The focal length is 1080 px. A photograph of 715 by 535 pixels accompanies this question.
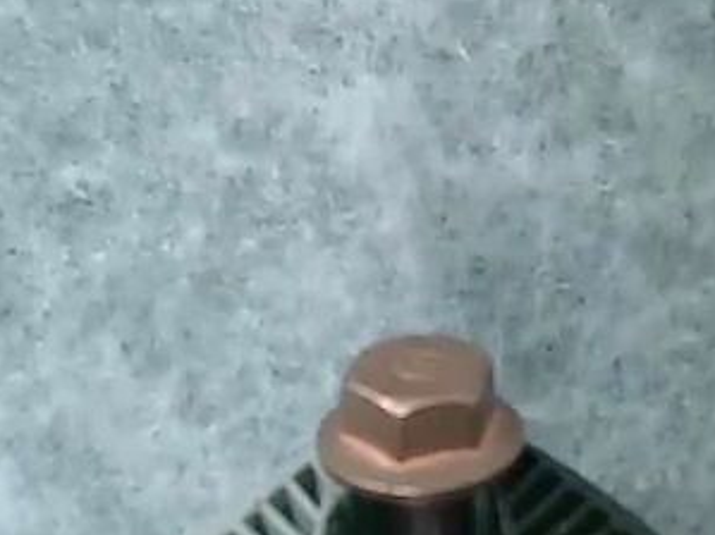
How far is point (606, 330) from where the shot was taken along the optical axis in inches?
5.92

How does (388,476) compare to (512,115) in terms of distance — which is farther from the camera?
(512,115)

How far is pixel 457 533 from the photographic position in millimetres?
116

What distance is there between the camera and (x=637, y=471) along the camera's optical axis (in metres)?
0.147

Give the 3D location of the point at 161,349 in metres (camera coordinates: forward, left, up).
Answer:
(0.150, 0.026, -0.011)

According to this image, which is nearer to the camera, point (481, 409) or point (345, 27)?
point (481, 409)

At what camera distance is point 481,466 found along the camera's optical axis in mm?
112

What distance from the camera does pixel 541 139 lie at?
0.512 feet

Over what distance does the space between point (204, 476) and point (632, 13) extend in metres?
0.091

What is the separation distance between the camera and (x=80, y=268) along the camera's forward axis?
0.501 feet

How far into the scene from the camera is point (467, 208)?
15.4 cm

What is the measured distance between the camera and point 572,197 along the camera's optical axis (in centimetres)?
15.5

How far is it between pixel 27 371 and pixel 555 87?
83 mm

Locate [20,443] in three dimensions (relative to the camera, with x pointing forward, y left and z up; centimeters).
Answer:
(14.9, 4.4, -2.3)

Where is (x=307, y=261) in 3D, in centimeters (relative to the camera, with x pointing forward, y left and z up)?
(15.3, 0.7, 0.1)

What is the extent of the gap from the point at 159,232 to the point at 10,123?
25 mm

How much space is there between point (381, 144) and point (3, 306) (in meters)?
0.055

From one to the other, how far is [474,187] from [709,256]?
0.117 feet

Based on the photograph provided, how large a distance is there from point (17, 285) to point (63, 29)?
3.6cm

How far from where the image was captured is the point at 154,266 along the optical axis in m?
0.153

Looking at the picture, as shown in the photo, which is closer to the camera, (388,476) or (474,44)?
(388,476)
